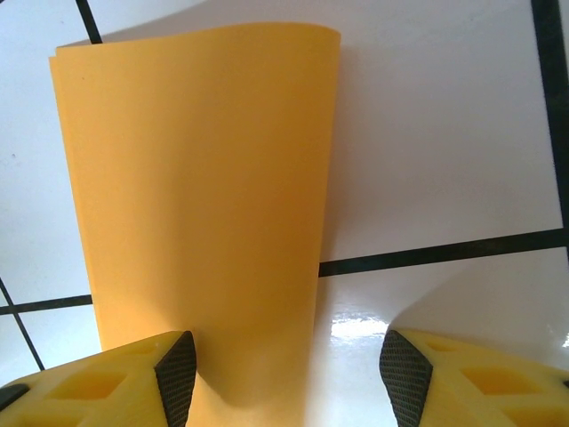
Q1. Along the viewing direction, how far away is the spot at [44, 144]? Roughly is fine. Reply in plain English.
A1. The estimated depth of the spot at [44, 144] from the camera is 12 cm.

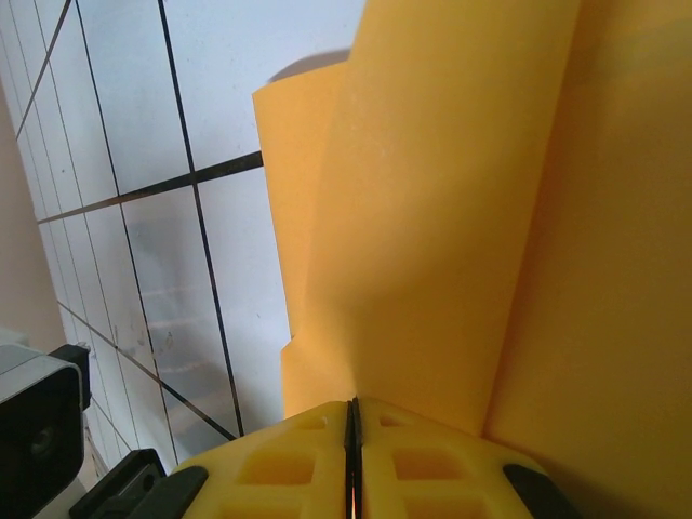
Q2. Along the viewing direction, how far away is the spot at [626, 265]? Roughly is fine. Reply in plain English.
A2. The estimated depth of the spot at [626, 265] from the camera is 5 cm.

